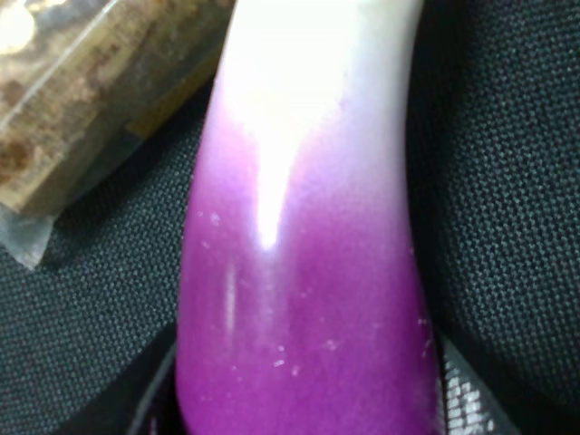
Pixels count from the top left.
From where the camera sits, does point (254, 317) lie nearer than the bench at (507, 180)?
yes

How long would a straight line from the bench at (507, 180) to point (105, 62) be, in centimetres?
9.3 cm

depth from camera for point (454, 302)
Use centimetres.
13.3 cm

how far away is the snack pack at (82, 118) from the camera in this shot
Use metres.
0.119 m

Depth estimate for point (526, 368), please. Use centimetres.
13.1 cm

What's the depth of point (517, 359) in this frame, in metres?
0.131 m

